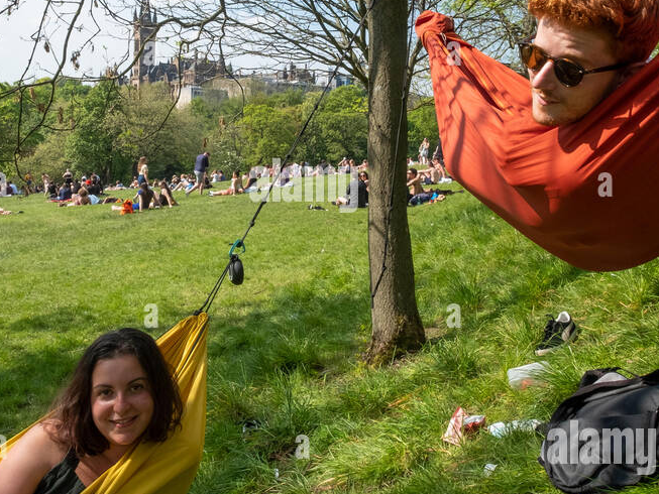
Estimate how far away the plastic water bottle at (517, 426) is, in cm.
332.8
